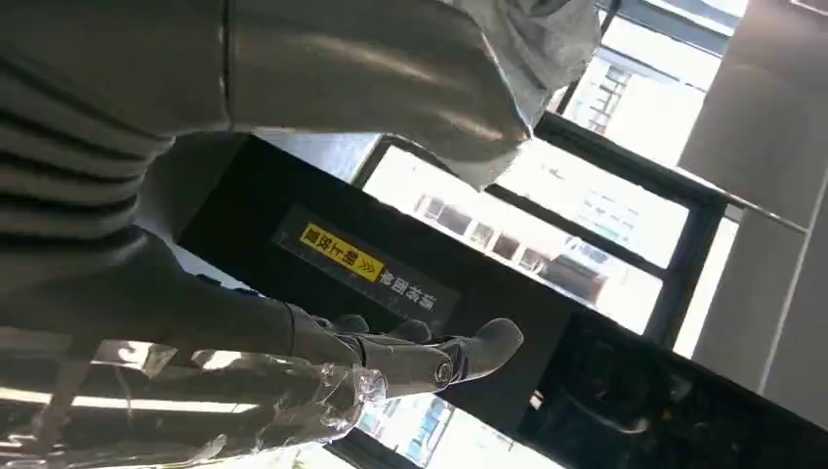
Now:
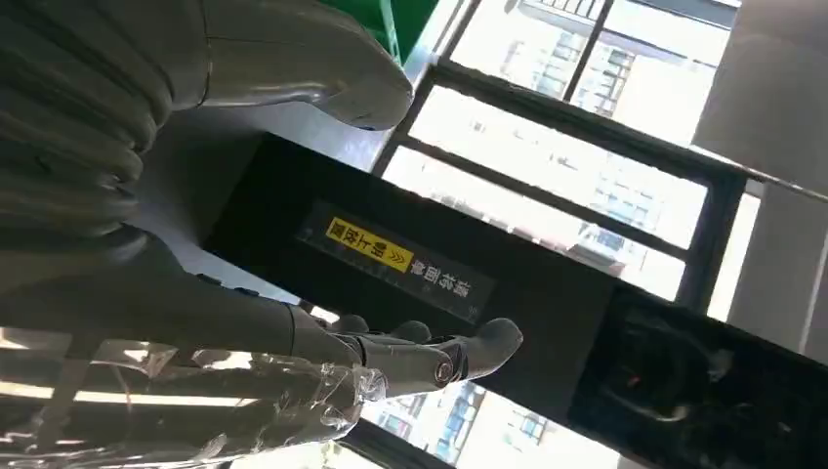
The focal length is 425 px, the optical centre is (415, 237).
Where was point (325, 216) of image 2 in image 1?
[301, 221]
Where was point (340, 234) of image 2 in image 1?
[314, 240]
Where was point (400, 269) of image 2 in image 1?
[370, 278]
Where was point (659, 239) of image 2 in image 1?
[640, 257]
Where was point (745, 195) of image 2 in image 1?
[724, 220]
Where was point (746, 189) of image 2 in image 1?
[726, 213]
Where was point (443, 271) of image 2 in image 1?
[411, 283]
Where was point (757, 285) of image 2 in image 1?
[729, 308]
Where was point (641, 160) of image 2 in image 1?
[628, 178]
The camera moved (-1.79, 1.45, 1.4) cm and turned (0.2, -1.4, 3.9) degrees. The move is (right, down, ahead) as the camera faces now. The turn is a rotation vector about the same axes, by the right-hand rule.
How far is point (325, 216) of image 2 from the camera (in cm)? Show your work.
Match in image 1: (301, 221)
Lens distortion: small
Without the rotation = (301, 221) rotated by (-0.2, 1.4, -3.9) degrees = (311, 230)
Parallax in x = 311 - 325 = -14 px
Pixels from centre = 311 - 415 = -104 px
Depth = (focal length * move right - pixels from centre * move ahead) / parallax = (425 * (-1.79) - (-104) * 1.4) / (-14) = (-760.75 - (-145.6)) / (-14) = -615.15 / (-14) = 43.9 cm
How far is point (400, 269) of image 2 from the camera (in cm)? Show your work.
Match in image 1: (370, 278)
Lens distortion: small
Without the rotation = (370, 278) rotated by (-0.2, 1.4, -3.9) degrees = (383, 282)
Parallax in x = 383 - 400 = -17 px
Pixels from centre = 383 - 415 = -32 px
Depth = (focal length * move right - pixels from centre * move ahead) / parallax = (425 * (-1.79) - (-32) * 1.4) / (-17) = (-760.75 - (-44.8)) / (-17) = -715.95 / (-17) = 42.1 cm
